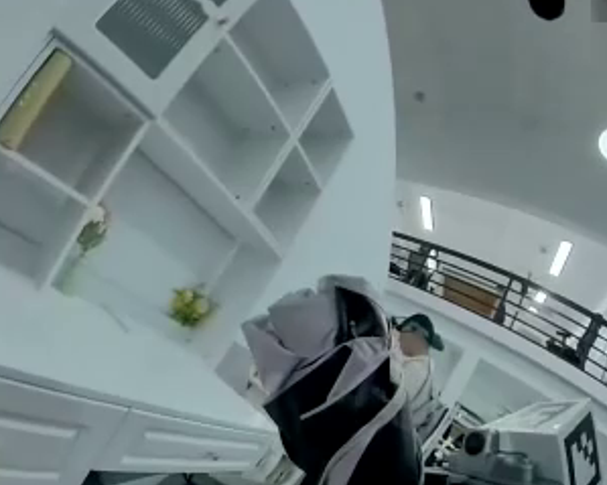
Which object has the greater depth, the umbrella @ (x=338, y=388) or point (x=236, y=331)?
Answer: point (x=236, y=331)
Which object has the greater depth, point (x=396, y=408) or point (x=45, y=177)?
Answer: point (x=45, y=177)
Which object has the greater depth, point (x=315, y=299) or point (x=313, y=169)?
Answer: point (x=313, y=169)
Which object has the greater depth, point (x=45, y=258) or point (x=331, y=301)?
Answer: point (x=45, y=258)
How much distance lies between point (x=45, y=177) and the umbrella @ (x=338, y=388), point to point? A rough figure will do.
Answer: around 0.69 m
